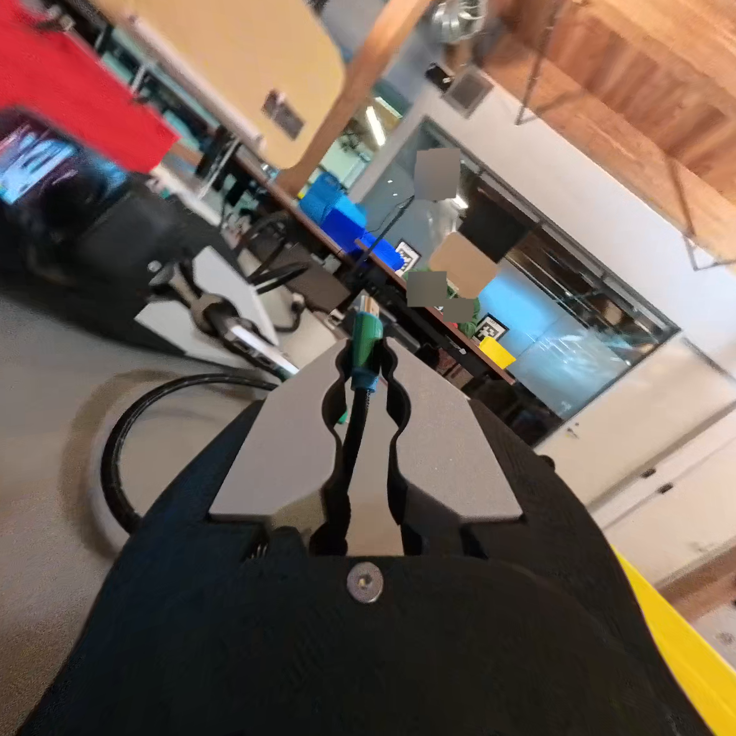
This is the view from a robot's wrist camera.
- does the camera sit more than 6 meters from pixel 717,128
- no
- Camera-wise, pixel 2,627 or pixel 723,413, which is closer?
- pixel 2,627
- Range to pixel 453,365 in m? A rough figure will do.
- approximately 3.3 meters
- Pixel 602,279 and pixel 36,162: which of them is farther from the lens?
- pixel 602,279
- Give me the direct distance from pixel 197,51 to pixel 723,413. Use m. A rough figure will do.
- approximately 5.1 meters
- How much distance separates the camera from pixel 197,51 in m? A rough figure will do.
- approximately 0.5 meters
